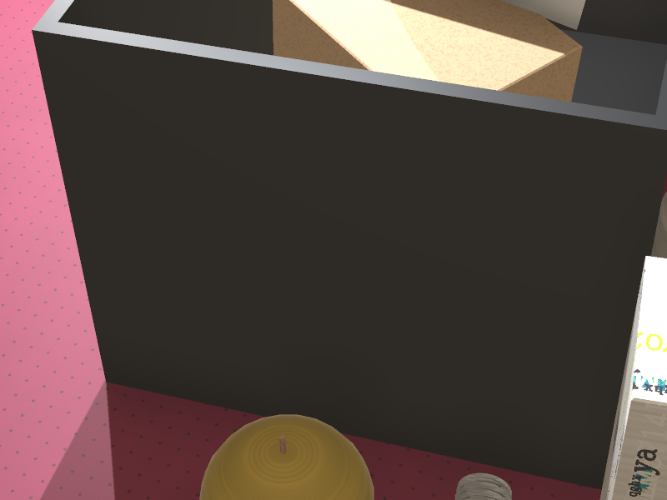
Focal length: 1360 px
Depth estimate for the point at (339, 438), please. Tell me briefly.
Around 601 mm.
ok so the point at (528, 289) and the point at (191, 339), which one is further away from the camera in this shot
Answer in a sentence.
The point at (191, 339), it's more distant.
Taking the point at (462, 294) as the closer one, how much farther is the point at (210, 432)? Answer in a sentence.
I'd say 94 mm.
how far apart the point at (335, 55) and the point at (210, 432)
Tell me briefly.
Just about 198 mm.
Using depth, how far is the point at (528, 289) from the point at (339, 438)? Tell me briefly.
Roughly 107 mm in a straight line.
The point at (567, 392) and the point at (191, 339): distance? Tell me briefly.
Somewhere around 184 mm.
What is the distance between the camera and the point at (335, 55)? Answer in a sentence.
Its depth is about 656 mm.
